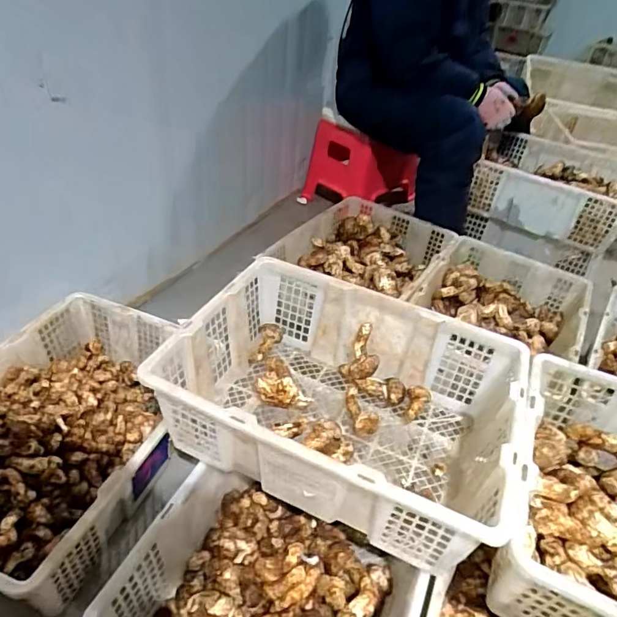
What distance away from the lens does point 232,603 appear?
2.196 feet

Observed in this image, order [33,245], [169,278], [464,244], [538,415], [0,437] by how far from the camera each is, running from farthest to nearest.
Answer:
1. [464,244]
2. [169,278]
3. [33,245]
4. [0,437]
5. [538,415]

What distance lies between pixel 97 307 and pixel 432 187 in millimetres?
917

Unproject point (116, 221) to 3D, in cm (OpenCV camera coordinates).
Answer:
(-46.5, -21.0, 114.2)

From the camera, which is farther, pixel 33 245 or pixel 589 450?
pixel 33 245

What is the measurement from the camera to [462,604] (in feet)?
2.40

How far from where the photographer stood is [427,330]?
79.8 cm

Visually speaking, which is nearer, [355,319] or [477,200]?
[355,319]

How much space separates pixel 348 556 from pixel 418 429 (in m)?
0.24

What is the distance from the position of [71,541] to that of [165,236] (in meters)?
0.75

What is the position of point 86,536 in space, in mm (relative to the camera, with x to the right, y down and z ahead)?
(-319, 328, 678)

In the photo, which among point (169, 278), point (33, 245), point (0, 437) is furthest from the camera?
point (169, 278)

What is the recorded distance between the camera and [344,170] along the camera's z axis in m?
1.76

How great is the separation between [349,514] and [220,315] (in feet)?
1.20

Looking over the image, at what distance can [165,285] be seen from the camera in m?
1.27

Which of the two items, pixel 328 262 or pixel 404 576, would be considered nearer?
pixel 404 576

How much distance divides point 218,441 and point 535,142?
154.8cm

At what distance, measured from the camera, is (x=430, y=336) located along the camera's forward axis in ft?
2.62

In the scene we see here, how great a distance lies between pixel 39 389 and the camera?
0.81 meters

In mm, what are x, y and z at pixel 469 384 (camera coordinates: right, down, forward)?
(283, 134, 832)

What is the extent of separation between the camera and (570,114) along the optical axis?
74.14 inches

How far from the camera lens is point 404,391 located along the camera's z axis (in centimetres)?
83.4

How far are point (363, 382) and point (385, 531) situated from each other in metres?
0.29
